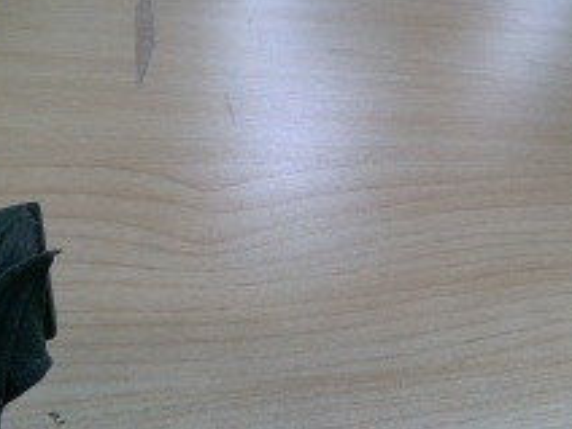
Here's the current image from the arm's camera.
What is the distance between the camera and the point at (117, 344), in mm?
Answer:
Depth: 144 mm.
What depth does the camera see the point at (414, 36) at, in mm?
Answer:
320 mm or so.
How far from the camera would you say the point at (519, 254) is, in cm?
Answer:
19.5 cm or so.
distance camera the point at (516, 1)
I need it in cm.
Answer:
About 39.5 cm.
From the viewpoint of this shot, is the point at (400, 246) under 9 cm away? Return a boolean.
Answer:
false
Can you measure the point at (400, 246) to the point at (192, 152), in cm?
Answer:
Roughly 8.0 cm in a straight line.
